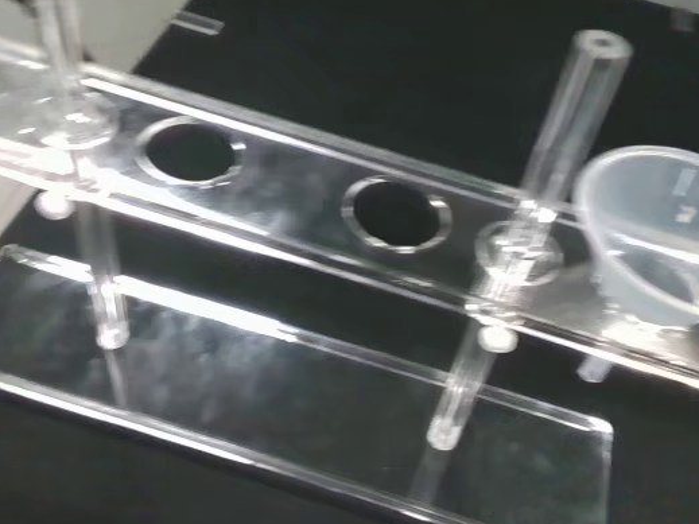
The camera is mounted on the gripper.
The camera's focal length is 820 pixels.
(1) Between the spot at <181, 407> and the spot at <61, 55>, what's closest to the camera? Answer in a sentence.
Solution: The spot at <61, 55> is closer.
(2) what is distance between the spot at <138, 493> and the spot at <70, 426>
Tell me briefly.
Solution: Roughly 5.9 cm.
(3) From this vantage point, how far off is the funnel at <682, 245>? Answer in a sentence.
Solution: I'd say 36.2 cm.
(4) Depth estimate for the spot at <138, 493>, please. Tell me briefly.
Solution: 45.2 cm from the camera.
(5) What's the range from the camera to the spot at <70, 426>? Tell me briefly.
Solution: Around 47.4 cm.
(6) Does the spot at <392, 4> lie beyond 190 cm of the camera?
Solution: no
